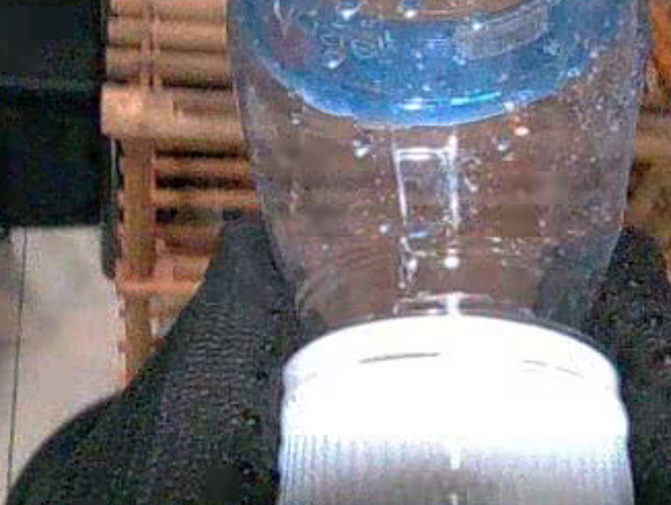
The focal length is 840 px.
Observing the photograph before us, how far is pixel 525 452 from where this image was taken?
0.202ft

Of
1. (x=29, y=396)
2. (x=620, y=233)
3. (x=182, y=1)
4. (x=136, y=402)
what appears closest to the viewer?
(x=136, y=402)

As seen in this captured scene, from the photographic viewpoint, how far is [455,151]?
0.243 ft

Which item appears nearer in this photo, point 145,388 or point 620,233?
point 145,388

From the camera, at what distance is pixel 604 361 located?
68 mm

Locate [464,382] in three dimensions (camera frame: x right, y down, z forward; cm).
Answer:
(1.0, 1.0, 6.3)

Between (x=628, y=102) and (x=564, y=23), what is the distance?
1.1cm

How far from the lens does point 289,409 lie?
6.7 centimetres

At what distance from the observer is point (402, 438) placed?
0.204 feet

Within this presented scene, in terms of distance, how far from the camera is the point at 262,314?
0.074 m

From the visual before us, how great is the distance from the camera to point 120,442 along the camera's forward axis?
0.062 metres

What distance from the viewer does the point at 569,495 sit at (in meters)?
0.062

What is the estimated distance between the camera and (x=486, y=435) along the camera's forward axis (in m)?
0.062

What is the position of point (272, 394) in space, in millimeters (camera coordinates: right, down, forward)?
(-5, 11, 67)

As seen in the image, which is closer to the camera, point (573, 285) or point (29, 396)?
point (573, 285)

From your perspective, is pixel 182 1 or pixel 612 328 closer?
pixel 612 328

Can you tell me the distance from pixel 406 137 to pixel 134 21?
63.4 cm

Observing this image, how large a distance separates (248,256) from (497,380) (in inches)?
1.16

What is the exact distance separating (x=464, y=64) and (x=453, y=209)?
15 mm

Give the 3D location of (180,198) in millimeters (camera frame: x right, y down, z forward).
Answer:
(-145, -51, 785)

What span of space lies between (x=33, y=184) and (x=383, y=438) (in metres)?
1.000

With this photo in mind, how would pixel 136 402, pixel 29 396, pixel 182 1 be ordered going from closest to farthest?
pixel 136 402
pixel 182 1
pixel 29 396
